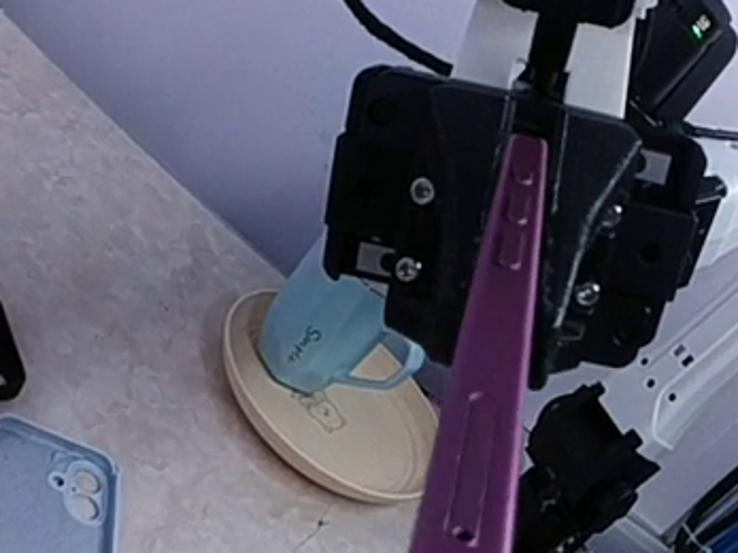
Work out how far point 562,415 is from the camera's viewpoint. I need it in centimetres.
~52 cm
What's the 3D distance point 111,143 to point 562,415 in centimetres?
~45 cm
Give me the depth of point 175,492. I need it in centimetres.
~41 cm
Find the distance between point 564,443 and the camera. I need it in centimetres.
~51 cm
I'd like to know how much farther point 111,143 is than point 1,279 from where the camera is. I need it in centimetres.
~21 cm
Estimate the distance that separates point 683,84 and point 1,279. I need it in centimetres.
~40 cm
